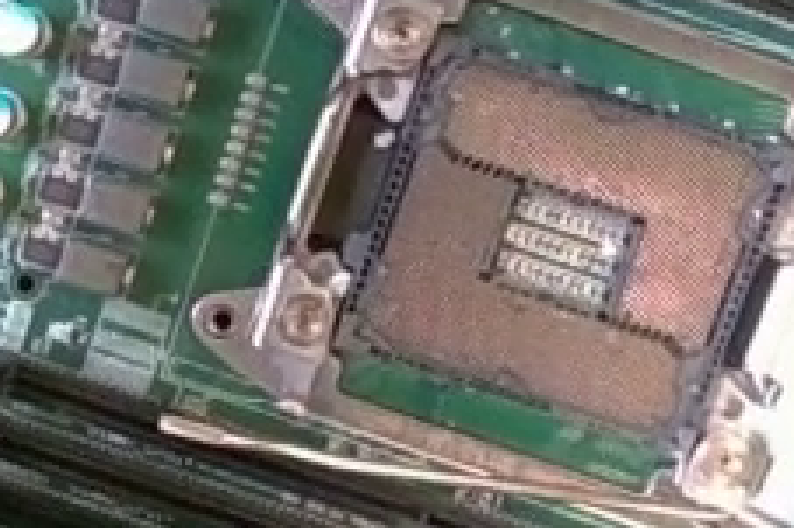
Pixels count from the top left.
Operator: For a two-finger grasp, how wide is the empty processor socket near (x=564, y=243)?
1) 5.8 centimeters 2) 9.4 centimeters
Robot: 1) 5.8 centimeters
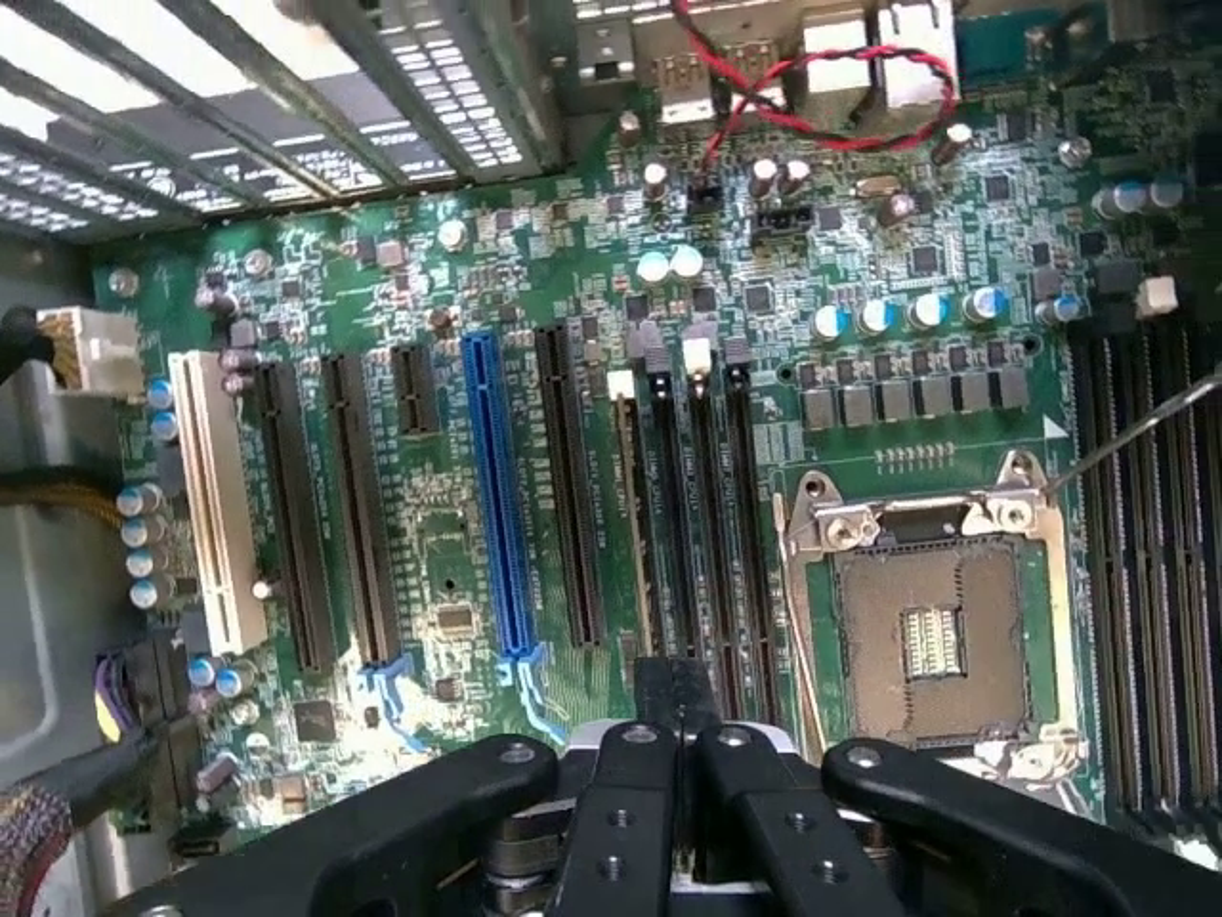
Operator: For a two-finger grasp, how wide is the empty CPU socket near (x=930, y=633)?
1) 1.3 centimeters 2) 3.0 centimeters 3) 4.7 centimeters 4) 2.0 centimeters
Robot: 3) 4.7 centimeters
